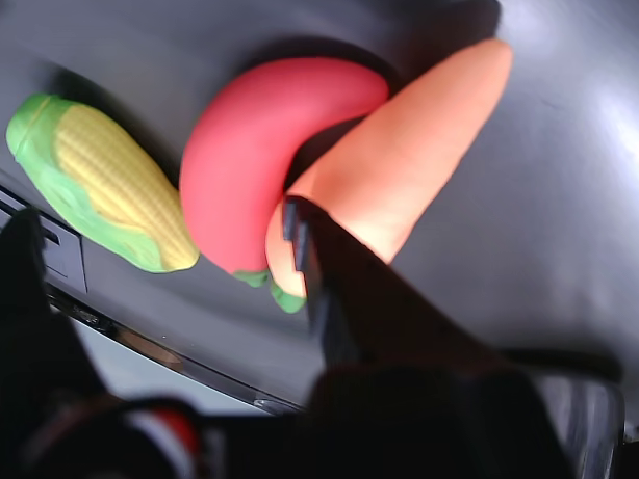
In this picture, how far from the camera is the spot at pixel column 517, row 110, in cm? 13.0
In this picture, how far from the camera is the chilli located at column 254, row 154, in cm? 14.3
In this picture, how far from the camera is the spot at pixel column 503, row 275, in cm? 20.4
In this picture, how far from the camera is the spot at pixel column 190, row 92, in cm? 16.4
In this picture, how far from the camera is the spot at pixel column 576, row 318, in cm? 21.6
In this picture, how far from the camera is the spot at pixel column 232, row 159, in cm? 14.4
